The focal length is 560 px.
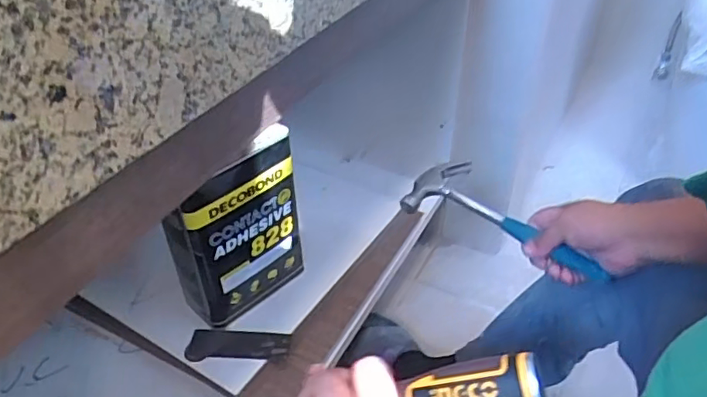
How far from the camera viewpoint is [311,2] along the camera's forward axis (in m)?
0.41

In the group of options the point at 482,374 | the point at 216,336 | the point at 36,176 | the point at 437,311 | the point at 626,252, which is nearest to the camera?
the point at 36,176

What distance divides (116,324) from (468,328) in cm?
58.9

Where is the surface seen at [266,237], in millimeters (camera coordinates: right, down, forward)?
(-116, 52, 742)

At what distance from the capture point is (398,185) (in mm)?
1044

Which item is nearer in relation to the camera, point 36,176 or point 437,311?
point 36,176

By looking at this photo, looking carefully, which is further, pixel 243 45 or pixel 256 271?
pixel 256 271

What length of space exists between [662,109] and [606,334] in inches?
33.27

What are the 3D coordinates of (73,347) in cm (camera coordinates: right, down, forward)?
(-39.1, 20.8, 78.1)

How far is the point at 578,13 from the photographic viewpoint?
1.24 m

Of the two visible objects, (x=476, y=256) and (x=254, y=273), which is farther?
(x=476, y=256)

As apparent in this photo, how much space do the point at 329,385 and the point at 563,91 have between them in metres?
1.15

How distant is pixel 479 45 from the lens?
0.97 metres

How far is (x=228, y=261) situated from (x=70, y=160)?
0.45 metres

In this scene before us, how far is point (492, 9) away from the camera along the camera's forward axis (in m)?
0.94

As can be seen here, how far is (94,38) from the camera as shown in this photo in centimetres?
26.2

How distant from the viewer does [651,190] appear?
27.29 inches

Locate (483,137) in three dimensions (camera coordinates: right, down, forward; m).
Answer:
(0.268, -0.126, 1.148)

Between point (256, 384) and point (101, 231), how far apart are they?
427 millimetres

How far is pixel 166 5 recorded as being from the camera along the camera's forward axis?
29.1 centimetres

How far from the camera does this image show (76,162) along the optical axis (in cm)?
27.3

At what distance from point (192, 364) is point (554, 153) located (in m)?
0.98

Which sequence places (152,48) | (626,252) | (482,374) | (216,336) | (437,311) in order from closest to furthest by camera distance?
1. (152,48)
2. (482,374)
3. (626,252)
4. (216,336)
5. (437,311)
